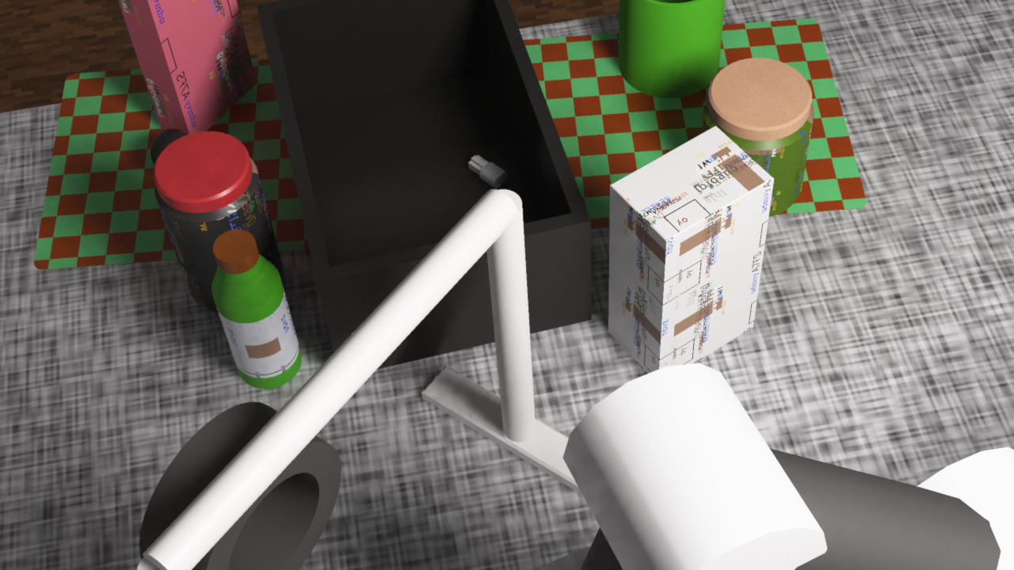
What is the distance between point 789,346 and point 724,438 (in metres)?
0.42

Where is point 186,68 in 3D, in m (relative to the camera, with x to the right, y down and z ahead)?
(-0.268, -0.181, 1.253)

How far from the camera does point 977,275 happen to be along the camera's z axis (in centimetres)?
118.0

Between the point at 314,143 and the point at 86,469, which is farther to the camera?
the point at 314,143

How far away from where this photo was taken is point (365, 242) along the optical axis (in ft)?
4.02

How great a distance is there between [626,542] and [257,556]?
255 millimetres

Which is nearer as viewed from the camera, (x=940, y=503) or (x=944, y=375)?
(x=940, y=503)

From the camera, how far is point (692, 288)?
1059mm

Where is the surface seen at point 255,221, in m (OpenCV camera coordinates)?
(-0.189, -0.048, 1.127)

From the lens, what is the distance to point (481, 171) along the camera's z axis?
1.25m

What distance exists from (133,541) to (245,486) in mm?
329

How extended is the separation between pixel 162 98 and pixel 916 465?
684 millimetres

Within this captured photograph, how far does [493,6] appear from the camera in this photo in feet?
4.04

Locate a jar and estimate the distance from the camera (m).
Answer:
[764, 119], 1.145 m

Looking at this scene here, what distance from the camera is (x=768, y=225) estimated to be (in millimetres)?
1221

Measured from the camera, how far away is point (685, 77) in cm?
129.6

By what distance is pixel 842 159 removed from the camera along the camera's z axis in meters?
1.26
